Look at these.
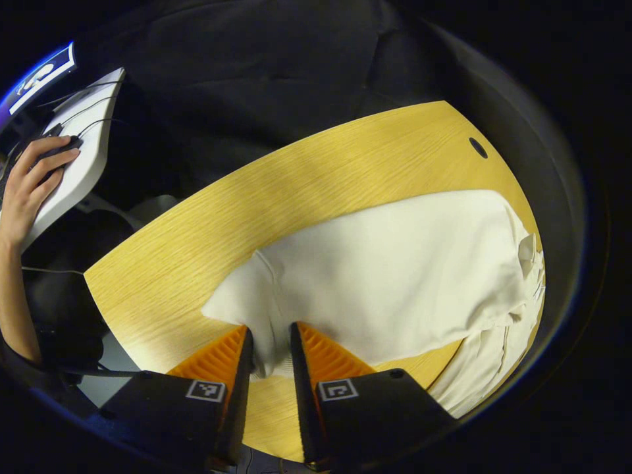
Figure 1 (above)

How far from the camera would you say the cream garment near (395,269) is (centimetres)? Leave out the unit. 16.3
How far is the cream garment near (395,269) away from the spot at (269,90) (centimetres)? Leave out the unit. 61.4
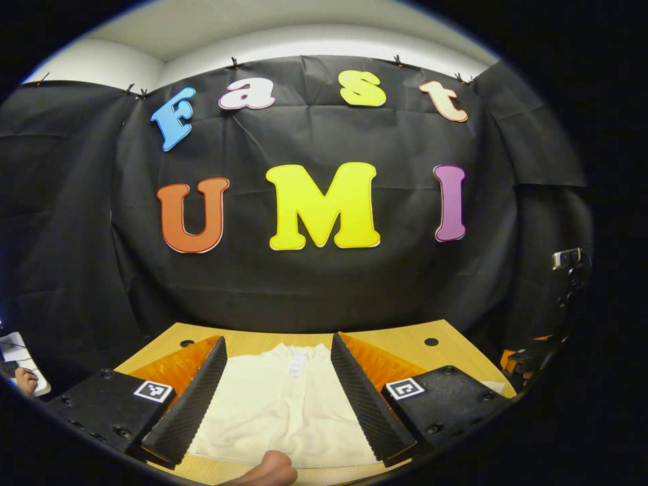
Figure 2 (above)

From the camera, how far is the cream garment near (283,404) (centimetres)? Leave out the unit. 34.3
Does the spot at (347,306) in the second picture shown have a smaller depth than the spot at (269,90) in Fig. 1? no
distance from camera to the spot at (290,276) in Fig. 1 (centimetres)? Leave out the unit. 14.0
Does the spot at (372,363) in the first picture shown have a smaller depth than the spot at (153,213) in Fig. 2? yes
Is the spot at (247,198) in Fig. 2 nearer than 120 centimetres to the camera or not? yes
